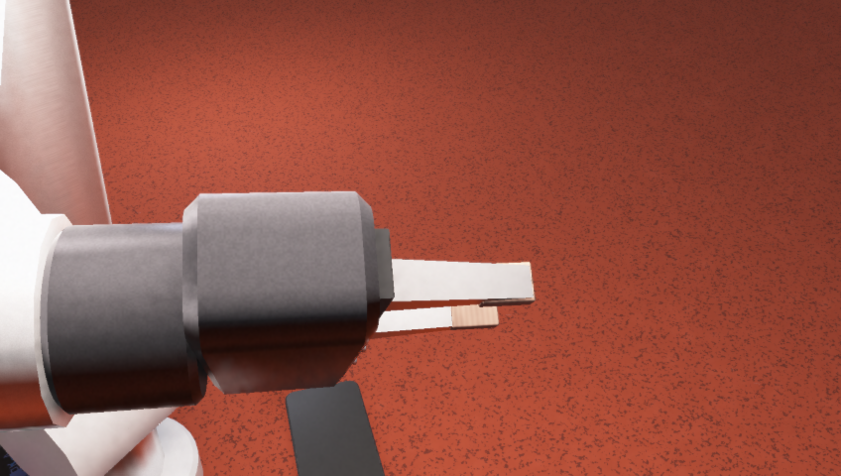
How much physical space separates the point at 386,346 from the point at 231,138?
1.863 feet

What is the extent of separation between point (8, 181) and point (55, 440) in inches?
12.78

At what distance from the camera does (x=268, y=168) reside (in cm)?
115.8

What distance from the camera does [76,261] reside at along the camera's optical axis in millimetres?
259

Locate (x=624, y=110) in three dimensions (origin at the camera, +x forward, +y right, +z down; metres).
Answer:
(1.321, 0.360, -0.225)

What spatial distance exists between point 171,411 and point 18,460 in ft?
0.394

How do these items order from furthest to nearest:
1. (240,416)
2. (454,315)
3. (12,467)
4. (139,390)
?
(240,416), (12,467), (454,315), (139,390)

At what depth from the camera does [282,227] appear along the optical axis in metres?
0.232

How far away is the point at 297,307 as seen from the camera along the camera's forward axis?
0.227m

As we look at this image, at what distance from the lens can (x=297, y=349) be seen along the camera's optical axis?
0.779ft

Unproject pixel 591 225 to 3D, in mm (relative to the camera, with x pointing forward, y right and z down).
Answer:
(1027, 235, -17)

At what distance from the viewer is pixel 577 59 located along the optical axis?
1512 mm

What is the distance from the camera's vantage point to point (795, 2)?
1.806 meters

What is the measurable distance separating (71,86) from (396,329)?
9.60 inches

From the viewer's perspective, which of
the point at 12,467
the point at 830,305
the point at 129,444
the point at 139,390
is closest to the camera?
the point at 139,390

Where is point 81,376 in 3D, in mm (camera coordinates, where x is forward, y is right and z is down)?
(256, -116, 47)

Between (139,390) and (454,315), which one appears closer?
(139,390)

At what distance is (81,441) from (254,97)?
3.024 feet

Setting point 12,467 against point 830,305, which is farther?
point 830,305

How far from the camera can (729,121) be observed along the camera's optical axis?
1285 mm

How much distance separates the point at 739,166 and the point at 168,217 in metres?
0.858

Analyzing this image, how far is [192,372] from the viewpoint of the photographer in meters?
0.266
